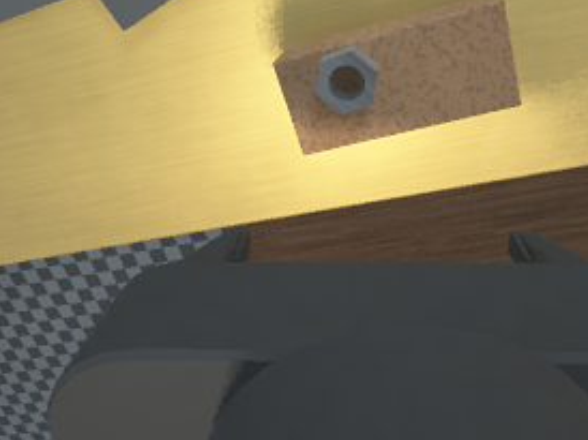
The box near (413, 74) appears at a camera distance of 21 centimetres.
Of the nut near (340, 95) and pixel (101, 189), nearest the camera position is the nut near (340, 95).
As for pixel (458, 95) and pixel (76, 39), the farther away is pixel (76, 39).
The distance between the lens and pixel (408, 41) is 21 centimetres.
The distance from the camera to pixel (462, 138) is 26 centimetres.
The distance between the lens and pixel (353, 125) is 23 centimetres.
